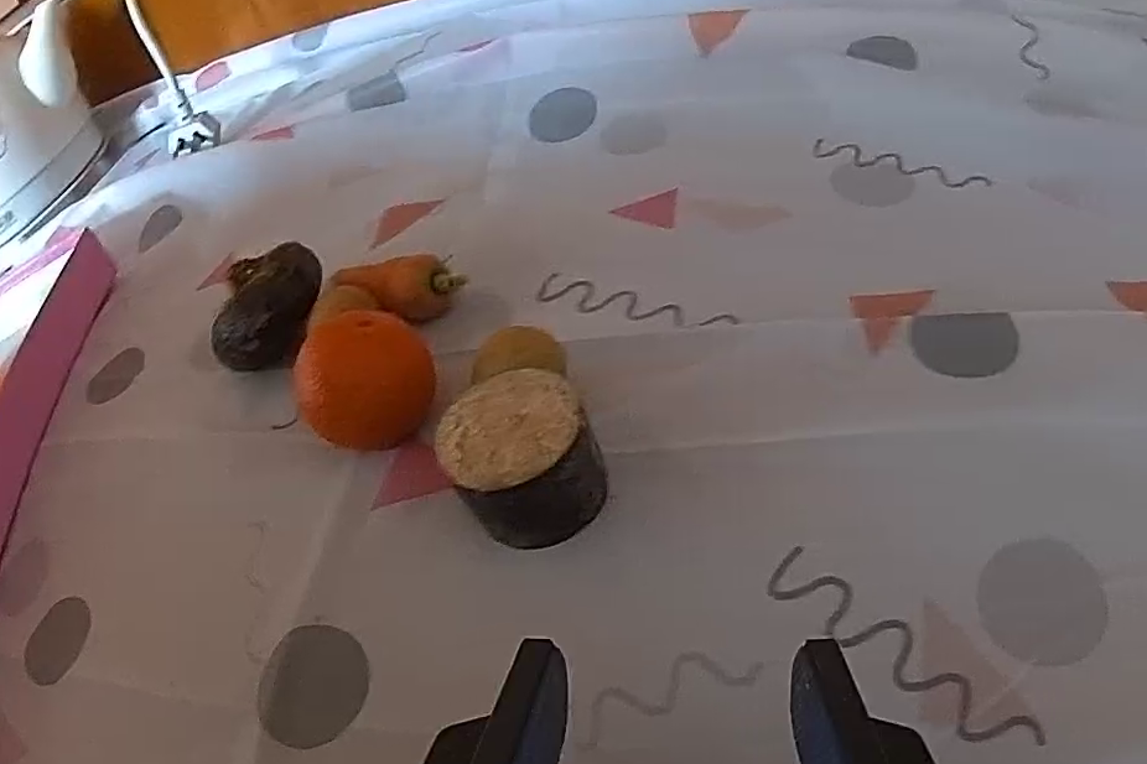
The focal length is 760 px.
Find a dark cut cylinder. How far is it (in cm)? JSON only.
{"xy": [522, 461], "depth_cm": 16.0}
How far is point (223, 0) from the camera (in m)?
0.39
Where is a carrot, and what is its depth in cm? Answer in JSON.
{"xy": [404, 287], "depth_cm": 22.2}
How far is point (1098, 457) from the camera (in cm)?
16.7
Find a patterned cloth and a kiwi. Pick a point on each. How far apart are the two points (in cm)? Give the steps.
Patterned cloth: at (1067, 399), depth ≈ 17.8 cm
Kiwi: at (518, 352), depth ≈ 18.6 cm
Difference in the image plane ≈ 14.1 cm
Depth difference = 18.6 - 17.8 = 0.8 cm
Straight-line distance = sqrt(difference in the image plane^2 + depth difference^2) = sqrt(14.1^2 + 0.8^2) = 14.1 cm
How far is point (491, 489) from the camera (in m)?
0.16
